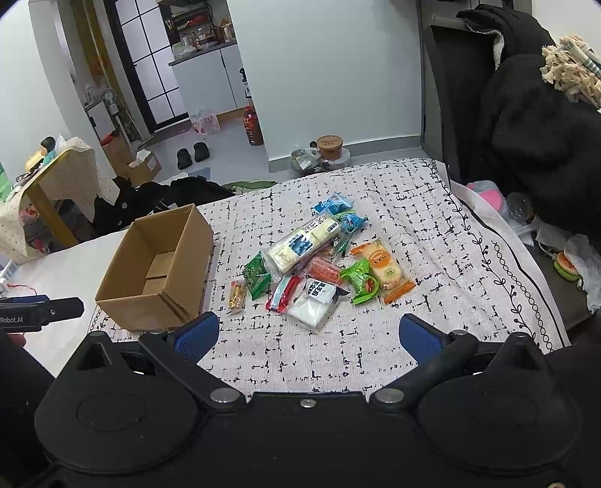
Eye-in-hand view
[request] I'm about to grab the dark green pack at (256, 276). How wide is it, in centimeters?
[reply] About 3.8 cm.
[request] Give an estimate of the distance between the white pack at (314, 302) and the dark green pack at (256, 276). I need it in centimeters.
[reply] About 10.0 cm.
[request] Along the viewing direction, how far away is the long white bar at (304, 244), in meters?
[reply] About 0.421 m.
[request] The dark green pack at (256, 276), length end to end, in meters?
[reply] About 0.053 m.
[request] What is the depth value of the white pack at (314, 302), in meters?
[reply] About 0.370 m.
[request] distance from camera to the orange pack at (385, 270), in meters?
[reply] About 0.379 m.
